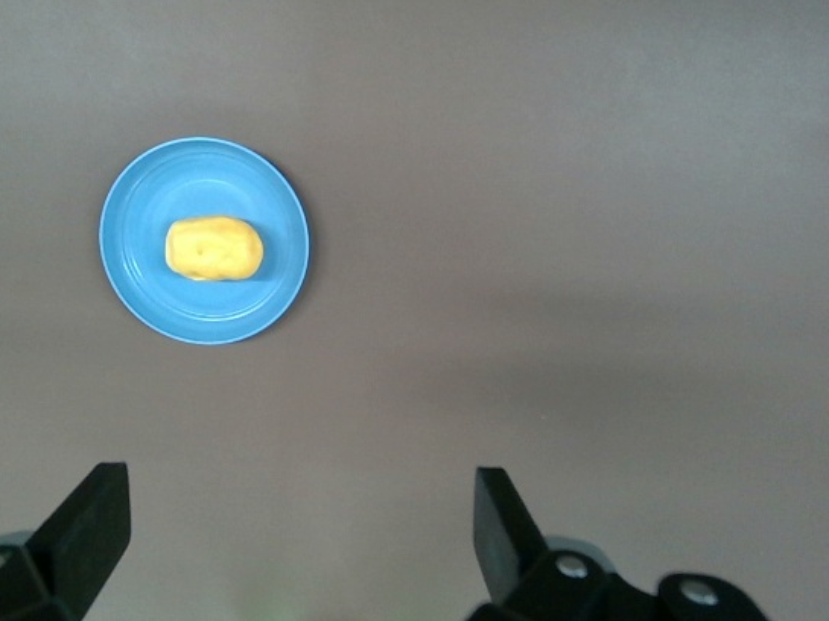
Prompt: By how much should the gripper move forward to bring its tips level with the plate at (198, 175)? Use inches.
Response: 16.1in more.

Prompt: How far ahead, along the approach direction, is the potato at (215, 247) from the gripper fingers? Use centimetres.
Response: Something like 36.5cm.

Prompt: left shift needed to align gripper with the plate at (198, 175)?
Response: Yes

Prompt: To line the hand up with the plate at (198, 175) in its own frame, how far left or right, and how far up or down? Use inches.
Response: It's 4.9in to the left and 3.9in up.

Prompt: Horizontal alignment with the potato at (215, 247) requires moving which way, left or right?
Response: For the potato at (215, 247), it's left.

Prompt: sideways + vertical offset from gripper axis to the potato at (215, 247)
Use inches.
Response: Go 4.0in to the left and 1.3in up.

